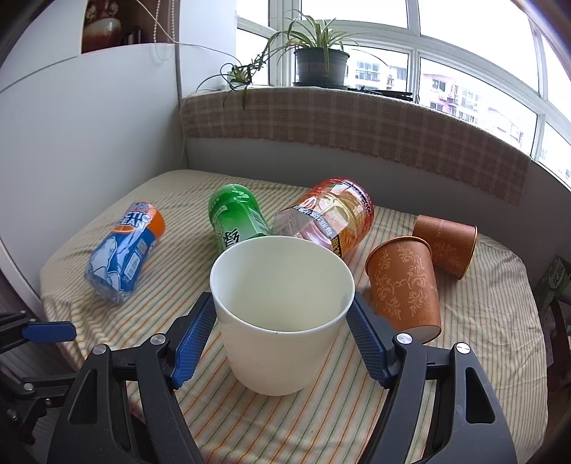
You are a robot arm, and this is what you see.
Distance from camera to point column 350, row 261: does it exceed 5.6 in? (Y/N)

Y.

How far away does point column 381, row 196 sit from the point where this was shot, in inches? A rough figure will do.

17 in.

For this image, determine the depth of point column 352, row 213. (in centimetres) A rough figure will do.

21 cm.

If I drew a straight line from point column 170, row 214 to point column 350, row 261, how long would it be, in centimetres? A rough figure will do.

29 cm.

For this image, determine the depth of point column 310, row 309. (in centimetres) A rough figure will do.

14 cm.

